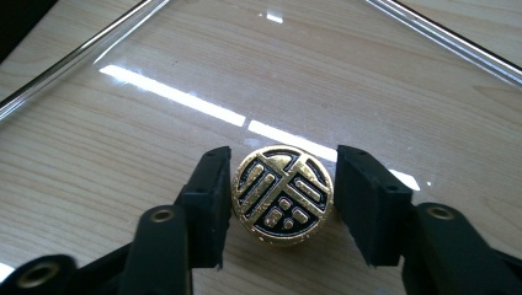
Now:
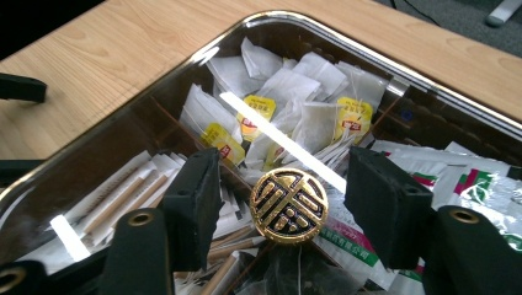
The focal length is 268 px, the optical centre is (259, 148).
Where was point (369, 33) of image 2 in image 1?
out of view
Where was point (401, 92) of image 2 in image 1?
out of view
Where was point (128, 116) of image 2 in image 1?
out of view
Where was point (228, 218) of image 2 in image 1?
out of view
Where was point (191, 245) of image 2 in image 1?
on the gripper
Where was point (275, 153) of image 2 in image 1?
out of view
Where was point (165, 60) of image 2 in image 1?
out of view
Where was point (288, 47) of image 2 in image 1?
out of view
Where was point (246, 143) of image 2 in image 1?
out of view
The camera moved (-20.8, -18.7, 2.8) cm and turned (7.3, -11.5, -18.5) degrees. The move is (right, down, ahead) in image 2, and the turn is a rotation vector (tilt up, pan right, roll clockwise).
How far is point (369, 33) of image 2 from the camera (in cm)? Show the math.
In image 1: out of view, so can't triangulate
Estimated depth ≈ 27.8 cm
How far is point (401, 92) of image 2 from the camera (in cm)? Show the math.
In image 1: out of view, so can't triangulate
Estimated depth ≈ 17.8 cm
